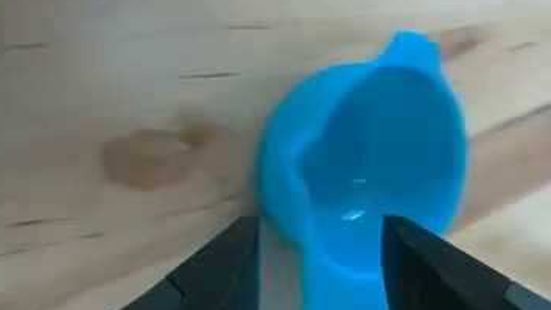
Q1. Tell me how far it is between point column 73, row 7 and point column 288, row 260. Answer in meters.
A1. Somewhere around 0.103 meters.

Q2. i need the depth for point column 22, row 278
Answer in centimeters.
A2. Looks like 12.7 centimeters.

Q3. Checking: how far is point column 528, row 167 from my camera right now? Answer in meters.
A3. I'd say 0.249 meters.

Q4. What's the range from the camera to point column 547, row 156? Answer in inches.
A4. It's 10.1 inches away.

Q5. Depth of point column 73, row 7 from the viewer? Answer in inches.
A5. About 4.8 inches.

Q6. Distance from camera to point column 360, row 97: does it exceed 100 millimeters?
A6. yep

